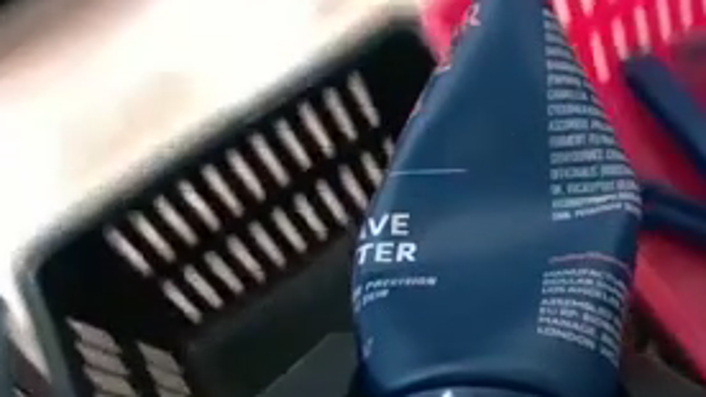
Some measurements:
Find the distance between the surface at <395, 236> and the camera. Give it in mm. approximately 106 millimeters
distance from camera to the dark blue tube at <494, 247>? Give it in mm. approximately 100 millimeters
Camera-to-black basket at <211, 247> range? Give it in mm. approximately 218 millimeters
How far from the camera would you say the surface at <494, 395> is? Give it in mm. approximately 85 millimeters
